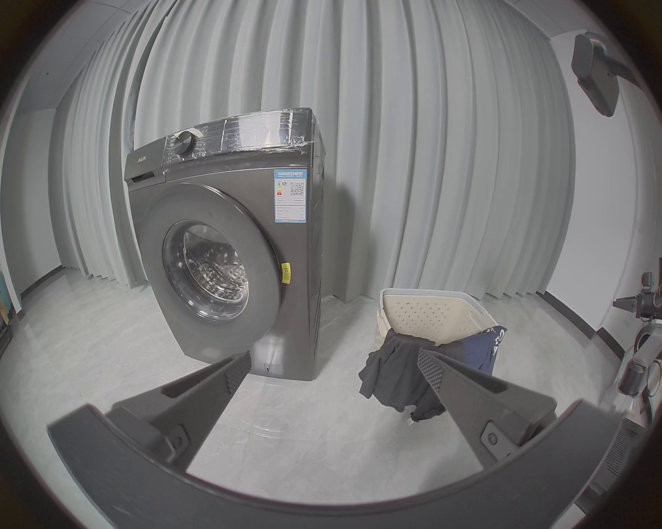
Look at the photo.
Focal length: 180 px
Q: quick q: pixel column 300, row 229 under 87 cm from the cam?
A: Yes
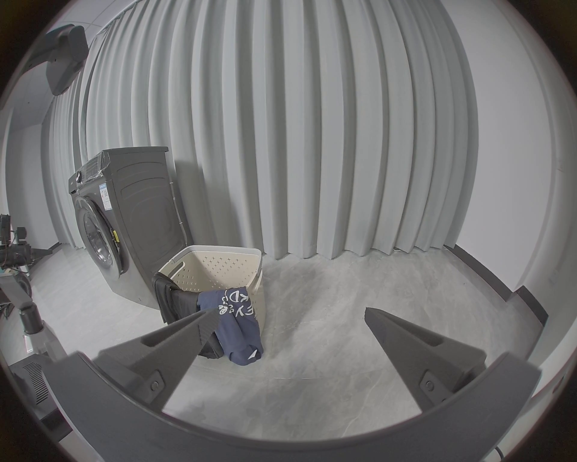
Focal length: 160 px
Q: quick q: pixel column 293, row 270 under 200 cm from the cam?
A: Yes
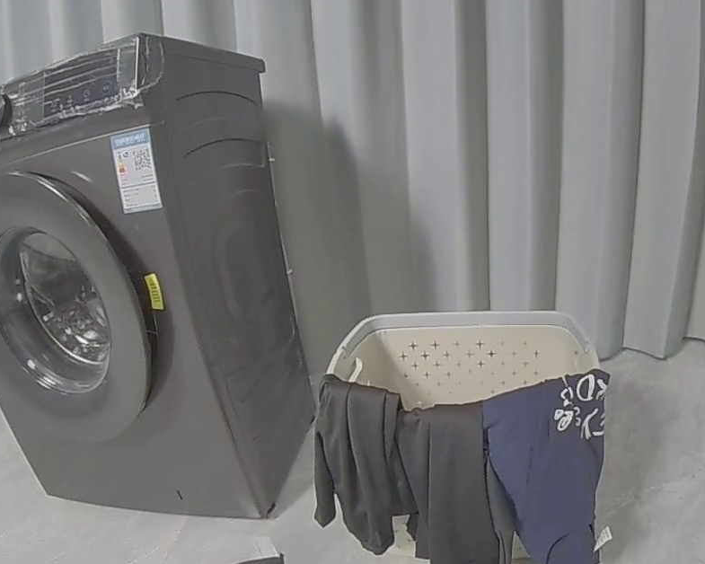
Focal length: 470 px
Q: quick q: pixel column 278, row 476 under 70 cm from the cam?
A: No
